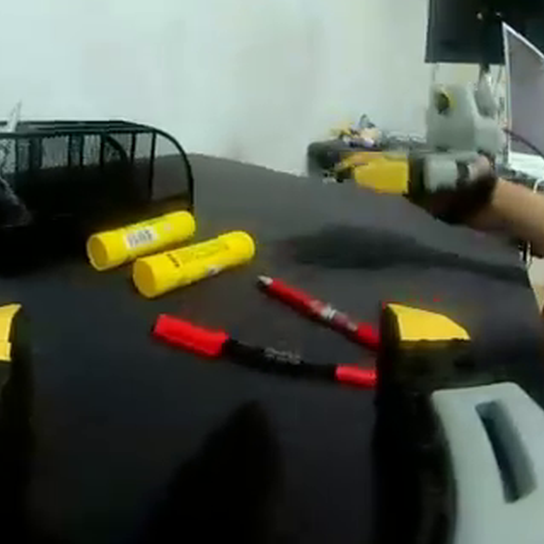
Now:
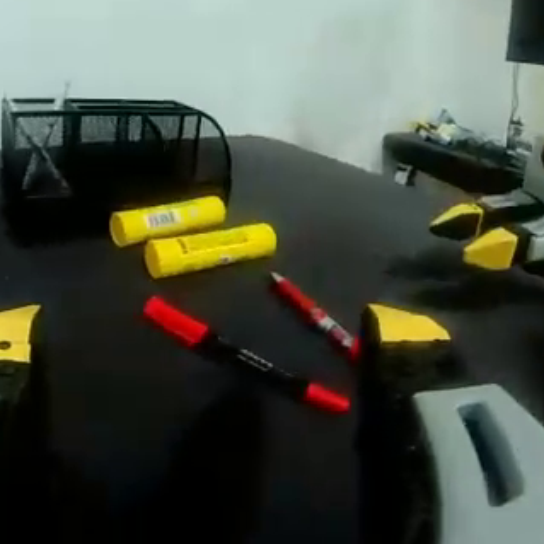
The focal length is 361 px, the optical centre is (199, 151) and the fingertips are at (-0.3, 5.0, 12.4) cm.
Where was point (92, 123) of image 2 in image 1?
[51, 145]
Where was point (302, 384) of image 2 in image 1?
[333, 370]
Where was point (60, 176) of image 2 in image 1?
[20, 202]
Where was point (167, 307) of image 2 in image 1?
[179, 323]
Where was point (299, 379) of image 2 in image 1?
[332, 366]
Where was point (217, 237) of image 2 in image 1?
[200, 249]
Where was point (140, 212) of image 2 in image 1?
[118, 232]
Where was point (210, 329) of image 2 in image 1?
[229, 337]
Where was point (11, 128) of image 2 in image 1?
out of view
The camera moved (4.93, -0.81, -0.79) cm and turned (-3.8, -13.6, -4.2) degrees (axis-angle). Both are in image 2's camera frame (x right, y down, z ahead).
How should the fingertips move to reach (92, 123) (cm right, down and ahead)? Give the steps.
Same point in image 1: (51, 145)
Lens distortion: too large to triangulate
Depth ≈ 35.7 cm
Right of the camera ≈ -10.9 cm
Down from the camera ≈ -2.8 cm
From the fingertips = (right, down, depth) − fingertips = (-10.9, -2.8, 35.7) − (-0.3, 5.0, 12.4) = (-10.6, -7.8, 23.3) cm
Between the fingers? no
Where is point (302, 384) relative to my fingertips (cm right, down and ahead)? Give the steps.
Same point in image 1: (333, 370)
Lens distortion: large, but it has little effect on this depth
Corrected for the turn = (333, 370) rotated by (3.8, 13.6, 4.2) degrees = (416, 375)
Disparity in x = 416 − 302 = 114 px
Pixels from centre = 416 − 199 = 217 px
Depth = (focal length × move right − pixels from centre × move ahead) / disparity = (361 × 4.93 − 217 × (-0.79)) / 114 = (1779.73 − (-171.43)) / 114 = 1951.16 / 114 = 17.1 cm
Right of the camera ≈ 6.0 cm
Down from the camera ≈ 13.5 cm
From the fingertips = (right, down, depth) − fingertips = (6.0, 13.5, 17.1) − (-0.3, 5.0, 12.4) = (6.3, 8.5, 4.7) cm
Between the fingers? no
